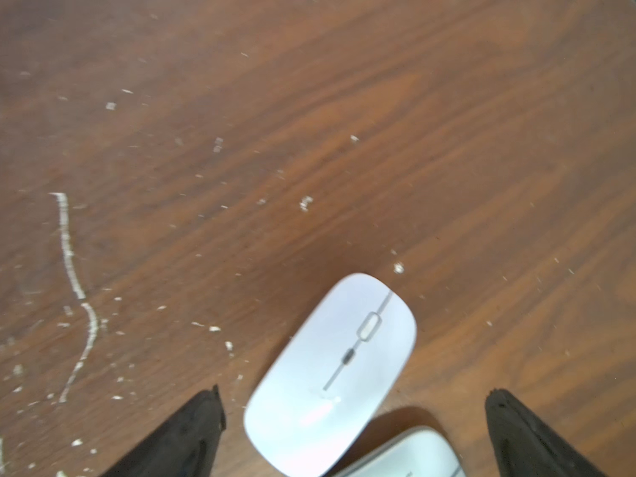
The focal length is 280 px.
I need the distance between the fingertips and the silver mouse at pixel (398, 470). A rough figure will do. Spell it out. Eighty-three millimetres
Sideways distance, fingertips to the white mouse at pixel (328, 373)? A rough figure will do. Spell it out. Left twelve millimetres
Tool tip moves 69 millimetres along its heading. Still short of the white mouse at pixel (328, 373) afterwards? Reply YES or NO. NO
